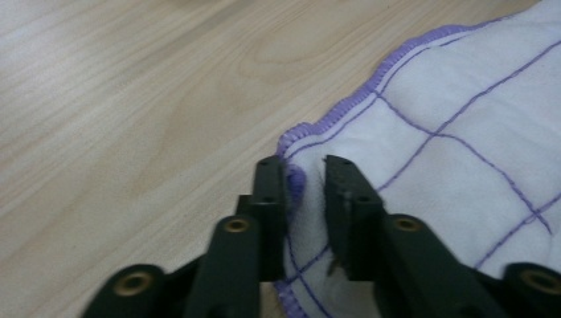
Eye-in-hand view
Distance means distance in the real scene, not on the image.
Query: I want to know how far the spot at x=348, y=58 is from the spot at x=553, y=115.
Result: 0.093 meters
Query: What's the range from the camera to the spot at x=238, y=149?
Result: 0.125 meters
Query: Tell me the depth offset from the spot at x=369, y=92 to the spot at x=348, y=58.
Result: 0.021 meters
